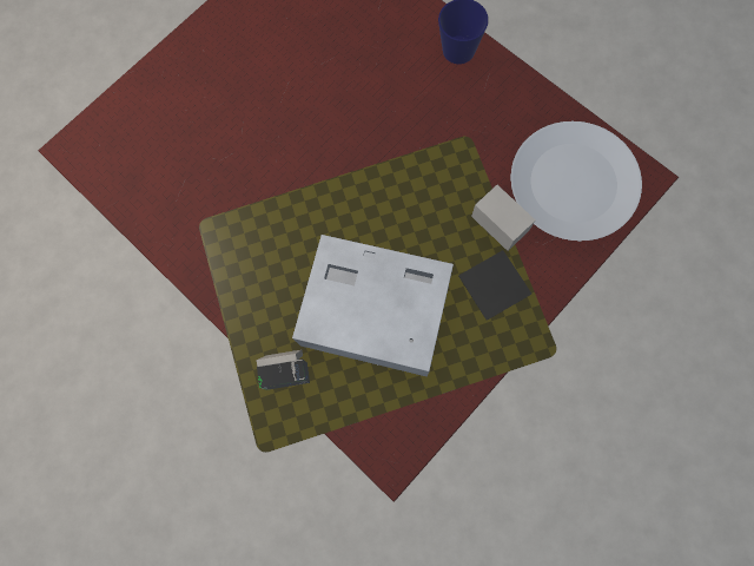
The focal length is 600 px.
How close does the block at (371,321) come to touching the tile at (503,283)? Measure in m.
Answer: Approximately 0.015m
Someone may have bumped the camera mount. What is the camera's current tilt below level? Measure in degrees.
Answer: Approximately 76 degrees
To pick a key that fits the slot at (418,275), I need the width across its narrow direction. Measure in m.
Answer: Approximately 0.016m
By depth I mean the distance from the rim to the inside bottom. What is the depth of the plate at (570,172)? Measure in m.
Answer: Approximately 0.013m
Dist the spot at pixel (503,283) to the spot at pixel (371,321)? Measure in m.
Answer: Approximately 0.237m
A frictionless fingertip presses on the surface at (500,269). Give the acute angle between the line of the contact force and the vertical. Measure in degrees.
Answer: Approximately 0 degrees
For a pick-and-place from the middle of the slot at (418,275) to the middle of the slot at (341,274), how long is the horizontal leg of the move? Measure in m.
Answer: Approximately 0.118m
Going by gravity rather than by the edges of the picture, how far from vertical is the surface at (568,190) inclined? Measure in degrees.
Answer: Approximately 90 degrees
